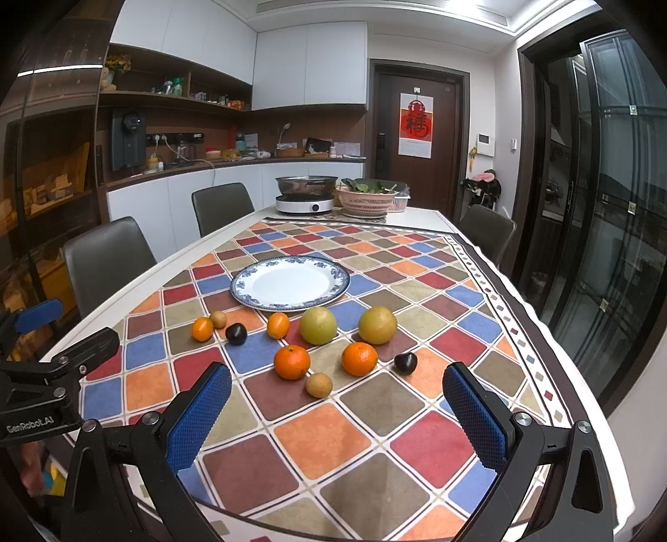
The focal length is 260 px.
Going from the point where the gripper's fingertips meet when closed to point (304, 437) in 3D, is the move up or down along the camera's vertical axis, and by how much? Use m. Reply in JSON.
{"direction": "down", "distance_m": 0.102}

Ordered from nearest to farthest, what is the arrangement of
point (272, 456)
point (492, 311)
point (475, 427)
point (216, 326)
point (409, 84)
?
point (475, 427) < point (272, 456) < point (216, 326) < point (492, 311) < point (409, 84)

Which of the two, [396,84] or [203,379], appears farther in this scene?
[396,84]

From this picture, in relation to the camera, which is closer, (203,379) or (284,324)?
(203,379)

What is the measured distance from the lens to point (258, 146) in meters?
2.206

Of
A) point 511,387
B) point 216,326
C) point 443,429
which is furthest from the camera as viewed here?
point 216,326

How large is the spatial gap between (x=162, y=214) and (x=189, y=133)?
94.3 cm

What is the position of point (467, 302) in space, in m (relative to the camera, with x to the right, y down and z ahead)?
(0.242, 0.028, 0.436)

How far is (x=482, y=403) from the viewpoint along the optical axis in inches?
2.90

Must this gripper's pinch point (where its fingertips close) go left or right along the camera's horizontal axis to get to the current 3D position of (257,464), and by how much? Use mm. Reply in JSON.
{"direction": "left", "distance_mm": 70}

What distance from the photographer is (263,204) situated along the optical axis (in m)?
2.147

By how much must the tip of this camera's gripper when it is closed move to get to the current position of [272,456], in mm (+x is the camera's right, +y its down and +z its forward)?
(-59, 113, 57)

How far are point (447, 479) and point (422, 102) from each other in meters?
2.777

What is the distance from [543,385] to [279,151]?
2.449 metres

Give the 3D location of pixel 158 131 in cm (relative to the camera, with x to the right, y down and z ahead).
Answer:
(-121.3, -105.0, 118.0)

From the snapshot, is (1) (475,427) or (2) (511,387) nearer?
(1) (475,427)

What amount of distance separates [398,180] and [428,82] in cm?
114.5

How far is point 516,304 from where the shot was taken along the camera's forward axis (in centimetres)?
42.6

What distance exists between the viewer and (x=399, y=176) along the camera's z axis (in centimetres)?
235.0

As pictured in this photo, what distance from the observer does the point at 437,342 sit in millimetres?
336

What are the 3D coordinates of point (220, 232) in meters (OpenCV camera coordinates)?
(-0.392, -0.184, 0.787)

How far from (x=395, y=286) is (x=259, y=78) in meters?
2.341

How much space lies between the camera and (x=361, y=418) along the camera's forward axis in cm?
22.9

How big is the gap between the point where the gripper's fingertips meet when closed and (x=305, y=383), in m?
0.160

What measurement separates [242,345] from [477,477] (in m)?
0.312

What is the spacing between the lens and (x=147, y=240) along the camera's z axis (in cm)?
96.0

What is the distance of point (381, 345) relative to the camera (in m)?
0.330
